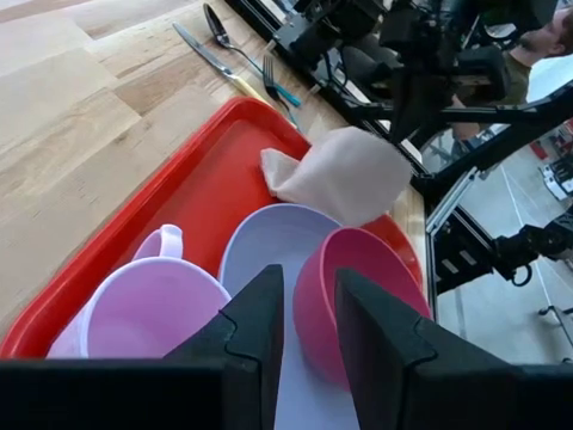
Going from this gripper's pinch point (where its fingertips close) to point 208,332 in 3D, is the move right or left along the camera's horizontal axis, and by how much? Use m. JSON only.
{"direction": "left", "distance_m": 0.022}

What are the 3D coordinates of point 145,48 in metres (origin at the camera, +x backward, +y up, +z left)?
(-0.449, 0.195, 0.166)

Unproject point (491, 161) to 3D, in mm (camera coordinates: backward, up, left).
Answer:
(-717, 98, -377)

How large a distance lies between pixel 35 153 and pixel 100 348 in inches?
6.30

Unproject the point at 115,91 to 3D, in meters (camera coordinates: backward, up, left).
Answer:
(-0.379, 0.122, 0.170)

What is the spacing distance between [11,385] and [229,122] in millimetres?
455

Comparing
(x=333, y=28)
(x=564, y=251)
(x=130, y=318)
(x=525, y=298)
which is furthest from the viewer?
(x=525, y=298)

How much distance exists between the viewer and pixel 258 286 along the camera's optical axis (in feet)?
0.299

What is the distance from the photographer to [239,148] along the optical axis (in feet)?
1.516

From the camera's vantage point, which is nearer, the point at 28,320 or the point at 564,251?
the point at 28,320

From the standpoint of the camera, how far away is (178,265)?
0.208 m

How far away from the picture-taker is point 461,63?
1.354 ft

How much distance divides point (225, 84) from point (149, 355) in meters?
0.382

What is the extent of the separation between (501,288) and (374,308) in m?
4.094

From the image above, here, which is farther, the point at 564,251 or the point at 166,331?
the point at 564,251

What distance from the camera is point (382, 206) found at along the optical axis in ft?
1.560

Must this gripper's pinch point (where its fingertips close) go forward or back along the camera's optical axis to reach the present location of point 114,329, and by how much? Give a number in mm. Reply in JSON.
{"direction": "forward", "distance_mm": 133}

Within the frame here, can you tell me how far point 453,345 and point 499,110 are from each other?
0.721 m

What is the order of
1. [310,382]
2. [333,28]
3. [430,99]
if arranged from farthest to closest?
[333,28] → [430,99] → [310,382]

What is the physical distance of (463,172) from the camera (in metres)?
0.744

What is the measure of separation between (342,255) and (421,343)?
31.2 cm

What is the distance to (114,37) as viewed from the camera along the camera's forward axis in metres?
0.422

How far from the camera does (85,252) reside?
254mm

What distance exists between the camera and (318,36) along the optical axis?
2.173 feet

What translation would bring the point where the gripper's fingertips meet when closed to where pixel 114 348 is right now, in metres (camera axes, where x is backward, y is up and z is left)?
(-0.130, -0.064, 0.117)

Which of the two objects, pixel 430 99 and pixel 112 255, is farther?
pixel 430 99

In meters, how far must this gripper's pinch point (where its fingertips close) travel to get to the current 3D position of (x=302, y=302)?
0.209
